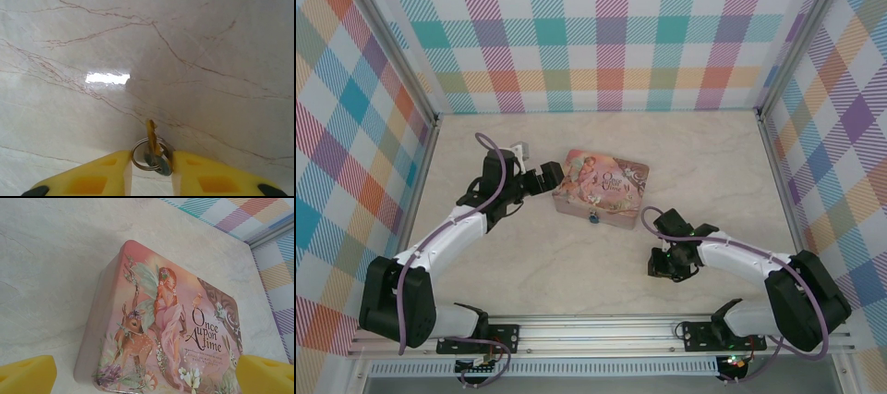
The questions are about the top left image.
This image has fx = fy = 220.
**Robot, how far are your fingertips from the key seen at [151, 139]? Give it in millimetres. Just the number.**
11

